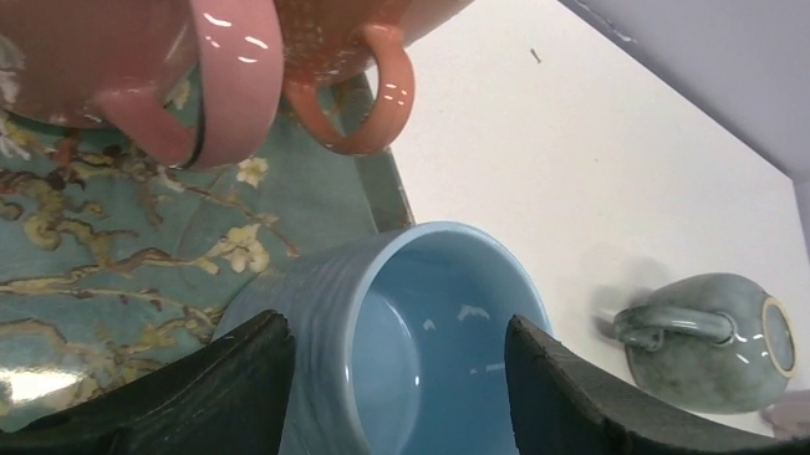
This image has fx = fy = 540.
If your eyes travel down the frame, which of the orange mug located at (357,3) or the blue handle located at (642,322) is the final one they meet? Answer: The blue handle
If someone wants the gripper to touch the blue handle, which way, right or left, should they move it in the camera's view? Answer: Right
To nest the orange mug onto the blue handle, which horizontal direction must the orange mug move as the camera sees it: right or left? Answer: Right
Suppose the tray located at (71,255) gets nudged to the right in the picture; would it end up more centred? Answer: Yes
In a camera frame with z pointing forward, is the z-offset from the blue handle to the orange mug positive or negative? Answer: Negative
